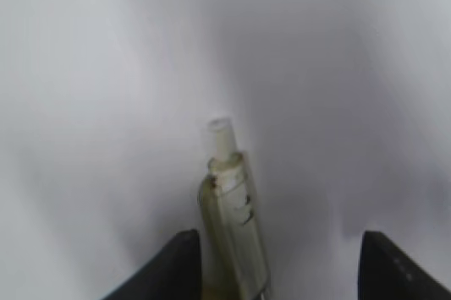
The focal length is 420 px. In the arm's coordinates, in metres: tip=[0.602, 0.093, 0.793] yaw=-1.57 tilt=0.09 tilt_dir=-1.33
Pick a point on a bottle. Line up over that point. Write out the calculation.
Bottle: at (226, 199)
Going straight down, the gripper lands at: (273, 232)
Gap right in the picture ~ -0.015 m
Gap up in the picture ~ 0.014 m
Picture right, in the arm's axes = (cos(yaw), sin(yaw)) = (cos(-1.57), sin(-1.57)) = (0.001, -1.000)
Picture up, in the arm's axes = (-sin(yaw), cos(yaw)) = (1.000, 0.001)
Move = gap right * picture right + gap up * picture up = -0.015 * (0.001, -1.000) + 0.014 * (1.000, 0.001) = (0.014, 0.015) m
Goal = tip + move = (0.602, 0.093) + (0.014, 0.015) = (0.616, 0.108) m
Distance to move = sqrt(0.014**2 + 0.015**2) = 0.021 m
Lined up to begin with (within 0.02 m)? 0.021 >= 0.02, so no
